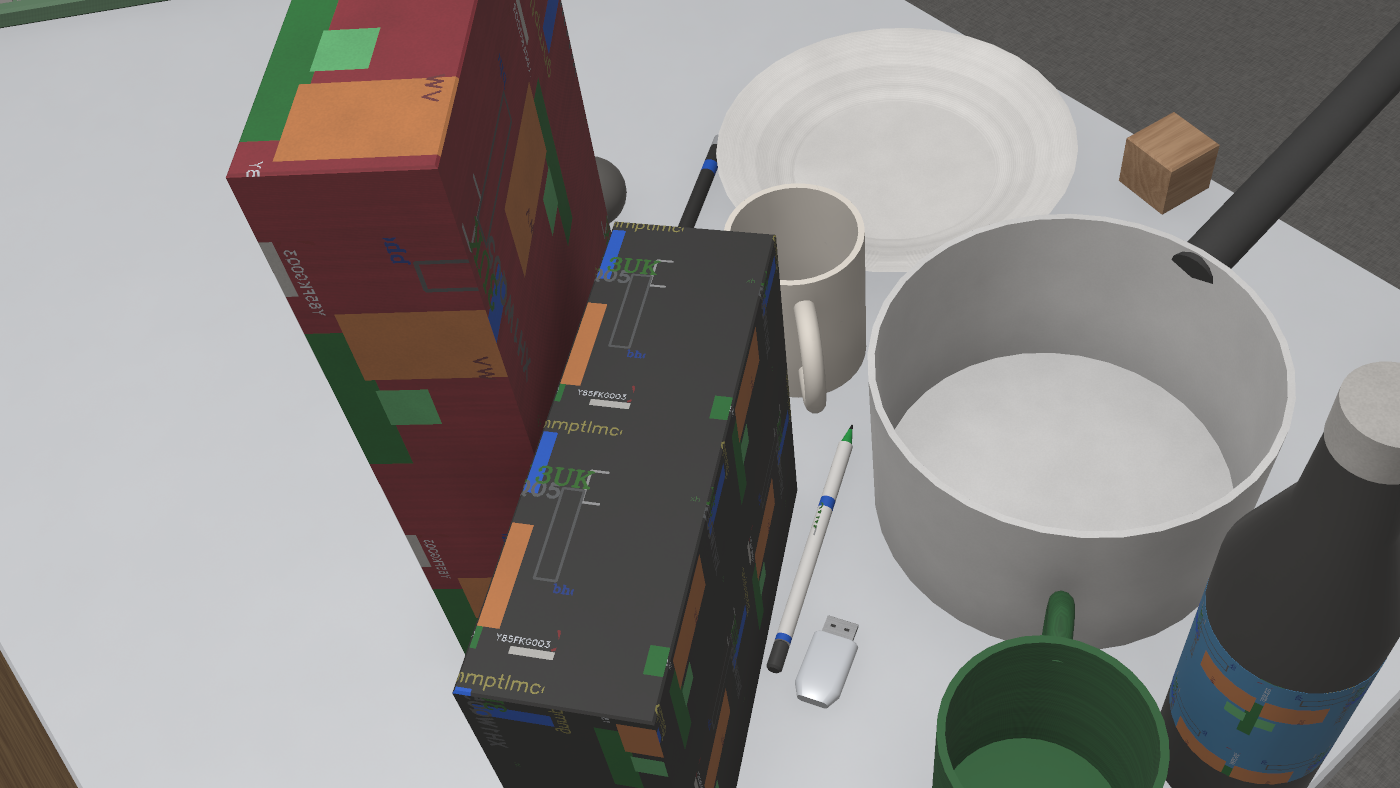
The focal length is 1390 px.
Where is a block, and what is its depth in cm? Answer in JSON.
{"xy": [1168, 162], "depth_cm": 72.2}
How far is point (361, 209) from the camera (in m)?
0.390
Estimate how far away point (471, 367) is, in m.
0.444
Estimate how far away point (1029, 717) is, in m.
0.554
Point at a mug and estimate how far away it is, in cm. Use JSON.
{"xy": [820, 301], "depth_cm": 64.0}
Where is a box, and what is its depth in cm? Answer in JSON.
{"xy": [645, 528], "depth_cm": 44.9}
